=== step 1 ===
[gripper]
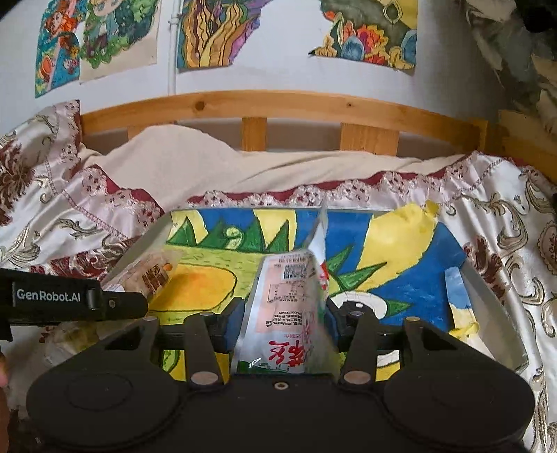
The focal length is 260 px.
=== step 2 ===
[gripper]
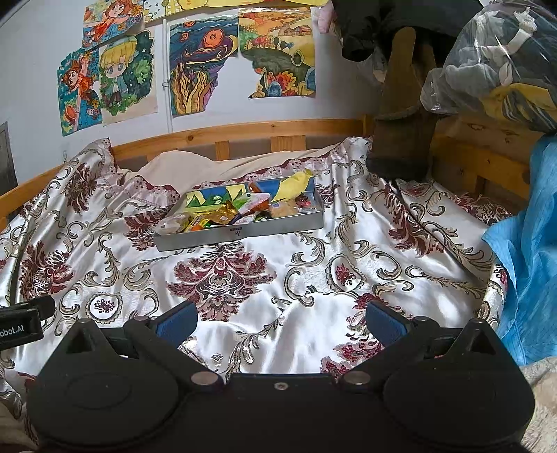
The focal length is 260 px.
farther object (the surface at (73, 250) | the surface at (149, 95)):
The surface at (149, 95).
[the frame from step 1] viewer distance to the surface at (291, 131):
18.2 inches.
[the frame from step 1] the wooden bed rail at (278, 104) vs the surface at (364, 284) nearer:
The surface at (364, 284).
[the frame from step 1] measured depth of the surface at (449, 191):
13.6 inches.
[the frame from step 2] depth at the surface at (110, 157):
28.6 inches.
